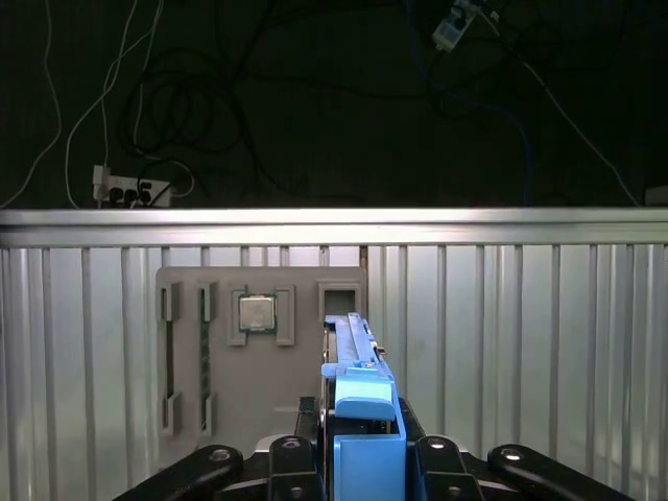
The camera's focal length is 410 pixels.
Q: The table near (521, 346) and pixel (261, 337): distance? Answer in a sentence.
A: It comes to 26.8 cm.
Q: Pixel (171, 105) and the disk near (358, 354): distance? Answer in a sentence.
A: It comes to 127.4 cm.
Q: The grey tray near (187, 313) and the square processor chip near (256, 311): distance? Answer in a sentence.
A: It comes to 7.0 cm.
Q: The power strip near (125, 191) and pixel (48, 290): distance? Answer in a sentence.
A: It comes to 88.6 cm.
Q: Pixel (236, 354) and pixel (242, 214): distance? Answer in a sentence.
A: It comes to 13.9 cm.
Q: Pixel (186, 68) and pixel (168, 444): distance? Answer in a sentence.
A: It comes to 115.1 cm.
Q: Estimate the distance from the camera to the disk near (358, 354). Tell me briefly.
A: Looks like 16.9 cm.
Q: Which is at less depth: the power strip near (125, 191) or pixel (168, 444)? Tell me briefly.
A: Pixel (168, 444), it seems.
